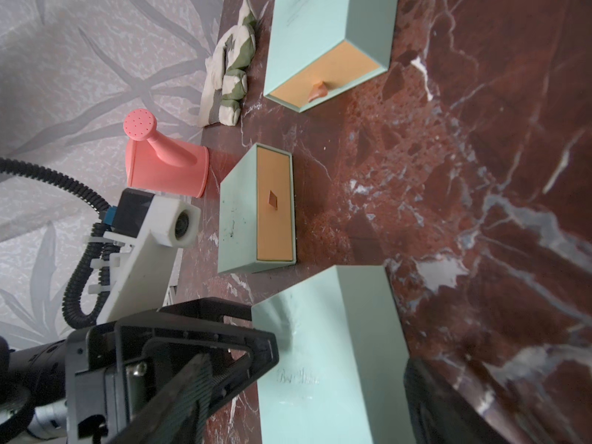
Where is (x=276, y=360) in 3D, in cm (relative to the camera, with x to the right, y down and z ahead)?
(-1.0, 7.0, 13.5)

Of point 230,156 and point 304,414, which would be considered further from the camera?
point 230,156

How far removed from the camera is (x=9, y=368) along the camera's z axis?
0.162 meters

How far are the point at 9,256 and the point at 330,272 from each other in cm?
71.9

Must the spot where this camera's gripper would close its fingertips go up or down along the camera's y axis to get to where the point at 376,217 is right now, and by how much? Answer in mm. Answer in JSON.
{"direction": "up", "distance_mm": 53}

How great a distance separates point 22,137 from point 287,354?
0.650 m

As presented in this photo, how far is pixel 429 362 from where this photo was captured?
0.108 meters

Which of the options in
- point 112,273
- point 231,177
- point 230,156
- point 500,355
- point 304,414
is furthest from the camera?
point 230,156

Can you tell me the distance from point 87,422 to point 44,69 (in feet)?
2.005

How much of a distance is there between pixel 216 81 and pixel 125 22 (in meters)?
0.272

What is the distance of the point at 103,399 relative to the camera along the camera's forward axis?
0.123 metres

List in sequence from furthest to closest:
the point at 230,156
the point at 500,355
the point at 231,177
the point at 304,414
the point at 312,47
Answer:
1. the point at 230,156
2. the point at 231,177
3. the point at 312,47
4. the point at 304,414
5. the point at 500,355

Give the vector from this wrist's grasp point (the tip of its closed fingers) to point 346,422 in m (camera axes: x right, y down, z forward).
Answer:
(0.016, 0.024, 0.004)

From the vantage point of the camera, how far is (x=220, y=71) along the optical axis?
407 millimetres

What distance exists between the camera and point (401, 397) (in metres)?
0.104

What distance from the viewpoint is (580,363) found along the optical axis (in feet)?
0.236

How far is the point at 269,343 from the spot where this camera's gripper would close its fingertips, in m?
0.045

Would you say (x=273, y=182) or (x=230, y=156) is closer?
(x=273, y=182)

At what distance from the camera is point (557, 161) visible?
0.081 metres

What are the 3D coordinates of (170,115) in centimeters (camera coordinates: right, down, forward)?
(-28.3, -22.4, 58.0)

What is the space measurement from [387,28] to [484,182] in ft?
0.325

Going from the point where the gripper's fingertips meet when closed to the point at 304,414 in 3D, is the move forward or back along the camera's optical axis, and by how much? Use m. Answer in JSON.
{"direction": "forward", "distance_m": 0.025}

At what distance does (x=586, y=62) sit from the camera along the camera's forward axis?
0.254 ft

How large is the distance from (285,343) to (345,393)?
0.047 metres

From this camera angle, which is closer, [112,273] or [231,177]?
[112,273]

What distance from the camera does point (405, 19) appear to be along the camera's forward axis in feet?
0.449

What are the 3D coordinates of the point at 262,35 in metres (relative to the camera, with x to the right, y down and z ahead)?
(-0.042, -0.218, 0.315)
